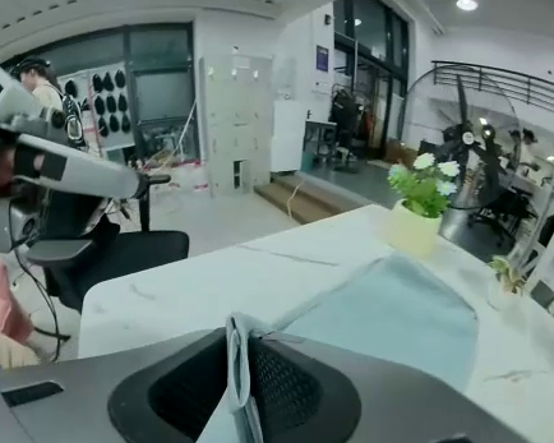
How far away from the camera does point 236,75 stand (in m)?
2.033

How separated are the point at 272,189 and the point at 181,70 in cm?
221.6

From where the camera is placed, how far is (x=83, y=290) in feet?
1.498

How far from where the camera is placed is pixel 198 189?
2375 millimetres

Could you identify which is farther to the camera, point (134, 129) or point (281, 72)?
point (281, 72)

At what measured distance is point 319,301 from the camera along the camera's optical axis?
23.0cm

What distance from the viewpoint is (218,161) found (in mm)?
2379

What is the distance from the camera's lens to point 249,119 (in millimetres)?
2353

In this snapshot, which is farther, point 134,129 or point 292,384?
point 134,129

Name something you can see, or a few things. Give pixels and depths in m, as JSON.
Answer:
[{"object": "towel", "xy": [392, 315], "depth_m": 0.215}]

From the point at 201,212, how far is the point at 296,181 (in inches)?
54.46

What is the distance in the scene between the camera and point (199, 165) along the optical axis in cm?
229.1

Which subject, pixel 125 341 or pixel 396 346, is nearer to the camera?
pixel 125 341

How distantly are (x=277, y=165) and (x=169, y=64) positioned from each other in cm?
219.6

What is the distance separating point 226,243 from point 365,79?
4961 mm

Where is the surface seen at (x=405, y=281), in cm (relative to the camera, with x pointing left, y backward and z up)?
(-20.1, -27.2, -8.8)

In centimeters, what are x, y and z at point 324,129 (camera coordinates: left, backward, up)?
(-91.6, -345.5, 169.2)

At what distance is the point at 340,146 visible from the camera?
3.925 m
